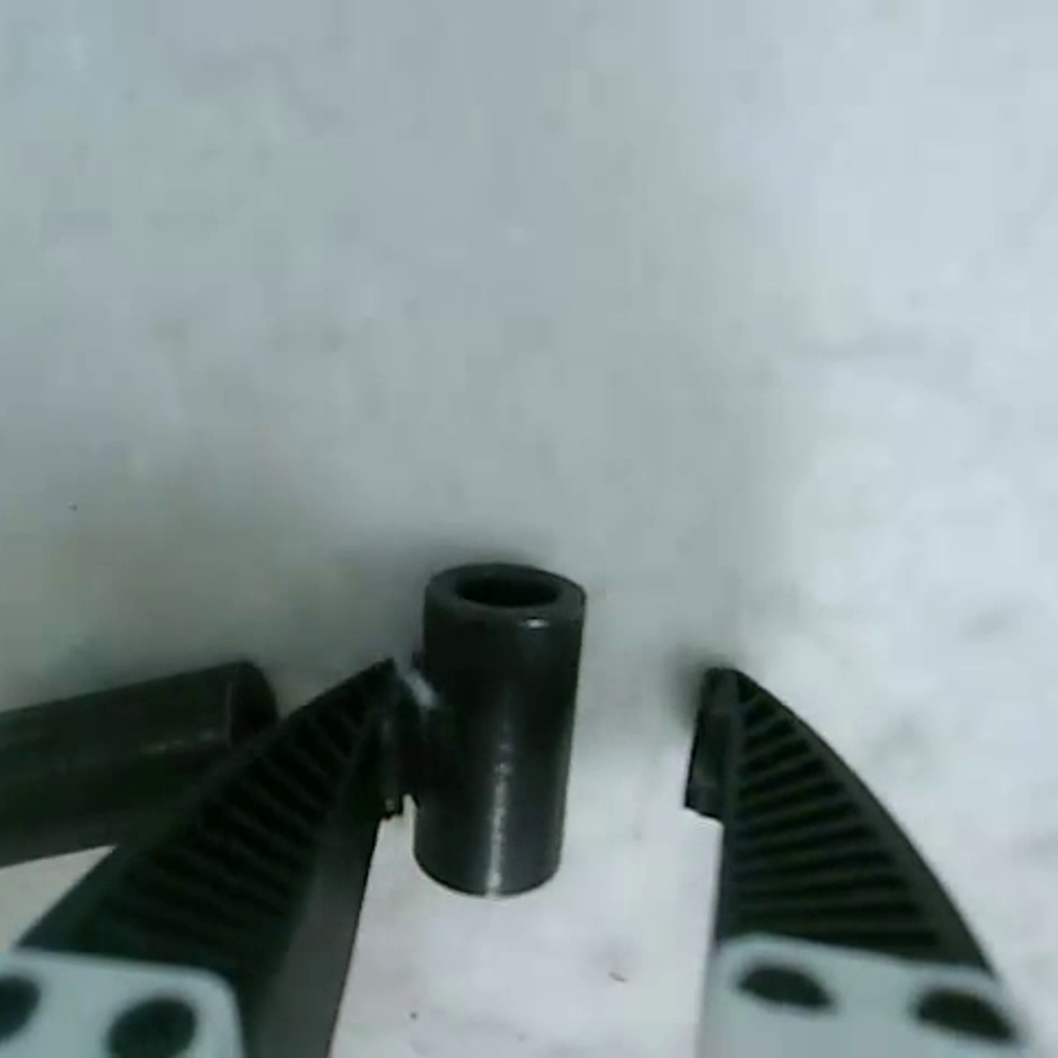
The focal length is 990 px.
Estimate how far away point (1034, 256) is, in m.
0.114
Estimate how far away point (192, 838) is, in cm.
9.6
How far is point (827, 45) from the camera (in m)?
0.108
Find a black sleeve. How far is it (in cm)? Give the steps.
Location: (499, 728)
Opposite edges: (473, 893), (507, 564)
Apparent size = √((507 - 473)² + (893 - 564)²) = 331 px
Real size ≈ 4.2 cm
Distance from the camera = focal length × real size / apparent size = 990 × 4.2 / 331 = 12.6 cm
